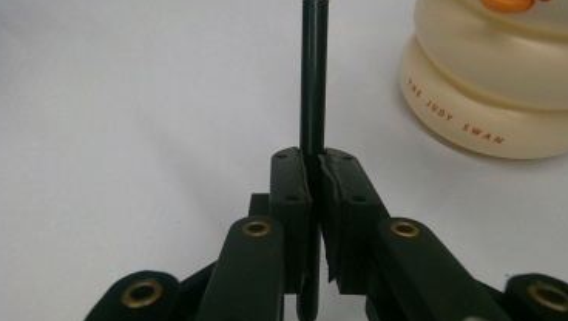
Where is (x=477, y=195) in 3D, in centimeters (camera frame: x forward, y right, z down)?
(15.5, 9.0, 1.6)

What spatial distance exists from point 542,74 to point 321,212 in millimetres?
98

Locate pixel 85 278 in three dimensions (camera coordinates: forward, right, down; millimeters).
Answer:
(139, -83, 50)

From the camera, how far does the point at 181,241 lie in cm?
14.8

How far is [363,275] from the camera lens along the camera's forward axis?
0.078 meters

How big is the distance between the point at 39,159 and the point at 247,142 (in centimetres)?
11.2

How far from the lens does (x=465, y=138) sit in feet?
0.510

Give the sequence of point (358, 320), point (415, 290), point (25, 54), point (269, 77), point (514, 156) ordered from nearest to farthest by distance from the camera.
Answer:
point (415, 290) < point (358, 320) < point (514, 156) < point (269, 77) < point (25, 54)

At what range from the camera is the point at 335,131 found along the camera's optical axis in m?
0.182

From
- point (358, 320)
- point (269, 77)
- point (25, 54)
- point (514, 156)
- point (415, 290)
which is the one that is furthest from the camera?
point (25, 54)

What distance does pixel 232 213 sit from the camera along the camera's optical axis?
0.509 ft

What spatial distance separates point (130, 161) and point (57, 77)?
0.098m

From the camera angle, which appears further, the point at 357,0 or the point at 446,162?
the point at 357,0

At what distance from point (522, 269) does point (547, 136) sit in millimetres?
57

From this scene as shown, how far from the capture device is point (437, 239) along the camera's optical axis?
0.067m

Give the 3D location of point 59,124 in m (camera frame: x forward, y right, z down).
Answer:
(0.195, -0.131, -0.021)

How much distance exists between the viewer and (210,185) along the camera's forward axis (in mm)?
165

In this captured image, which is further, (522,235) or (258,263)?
(522,235)

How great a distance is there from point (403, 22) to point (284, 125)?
0.429 ft

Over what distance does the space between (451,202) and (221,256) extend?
0.417ft

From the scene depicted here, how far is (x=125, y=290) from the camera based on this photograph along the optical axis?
0.188 ft

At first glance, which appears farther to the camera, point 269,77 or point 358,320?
point 269,77

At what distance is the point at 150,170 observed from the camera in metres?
0.172
